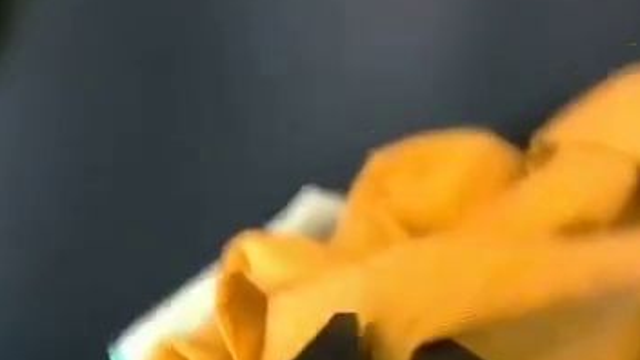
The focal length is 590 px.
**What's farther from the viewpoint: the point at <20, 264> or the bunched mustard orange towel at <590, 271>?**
the point at <20, 264>

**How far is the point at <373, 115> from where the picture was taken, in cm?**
about 21.0 cm

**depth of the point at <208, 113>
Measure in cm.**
about 21.6 cm

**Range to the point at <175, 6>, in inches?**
about 8.5 in

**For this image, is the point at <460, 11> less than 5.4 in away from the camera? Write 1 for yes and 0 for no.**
0

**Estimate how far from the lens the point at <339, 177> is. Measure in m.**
about 0.212 m

